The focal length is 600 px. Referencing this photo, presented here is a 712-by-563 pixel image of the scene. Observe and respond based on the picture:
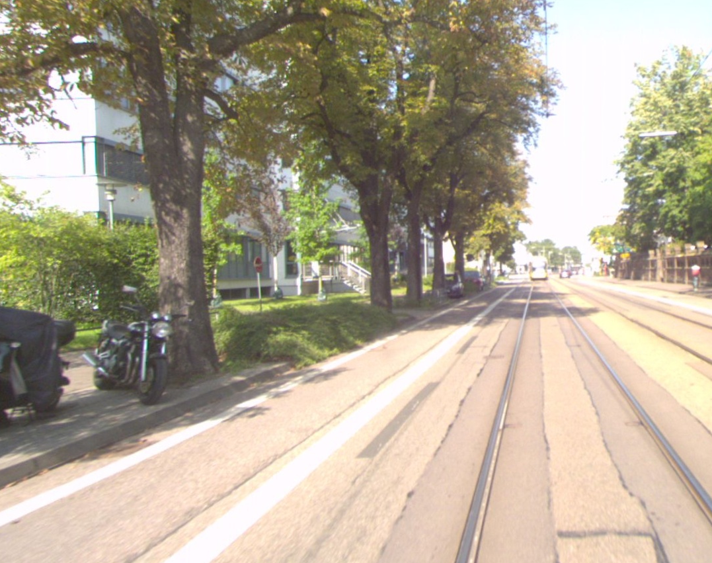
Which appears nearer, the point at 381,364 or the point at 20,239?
the point at 381,364

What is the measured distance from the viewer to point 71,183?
92.1 feet

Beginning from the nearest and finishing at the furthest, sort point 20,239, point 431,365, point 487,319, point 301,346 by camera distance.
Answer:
point 431,365
point 301,346
point 20,239
point 487,319

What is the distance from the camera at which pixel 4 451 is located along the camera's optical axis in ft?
24.0

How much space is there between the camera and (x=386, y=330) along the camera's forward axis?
17348 mm

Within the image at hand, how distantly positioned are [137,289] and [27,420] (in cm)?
1352

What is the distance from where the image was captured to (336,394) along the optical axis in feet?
29.3

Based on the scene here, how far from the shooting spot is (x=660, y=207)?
5181 cm

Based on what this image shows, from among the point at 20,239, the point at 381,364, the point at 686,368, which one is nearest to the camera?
the point at 686,368

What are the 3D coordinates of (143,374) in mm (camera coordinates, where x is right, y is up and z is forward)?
(-2376, -1138, 8387)

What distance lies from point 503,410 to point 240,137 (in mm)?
8274

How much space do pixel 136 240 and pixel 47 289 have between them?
130 inches

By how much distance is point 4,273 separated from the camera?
721 inches

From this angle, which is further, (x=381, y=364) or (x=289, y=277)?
(x=289, y=277)

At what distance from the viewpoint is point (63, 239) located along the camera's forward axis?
17752 mm

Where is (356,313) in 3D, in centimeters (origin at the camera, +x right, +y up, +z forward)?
(23, -90, 1735)

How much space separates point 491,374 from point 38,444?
5.55m

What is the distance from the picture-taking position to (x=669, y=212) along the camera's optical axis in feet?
155

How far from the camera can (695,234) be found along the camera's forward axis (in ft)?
139

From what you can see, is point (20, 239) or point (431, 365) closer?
point (431, 365)

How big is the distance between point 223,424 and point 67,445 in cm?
148

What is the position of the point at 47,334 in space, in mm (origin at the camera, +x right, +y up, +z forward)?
(-3237, -595, 8095)

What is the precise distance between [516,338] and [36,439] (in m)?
9.16
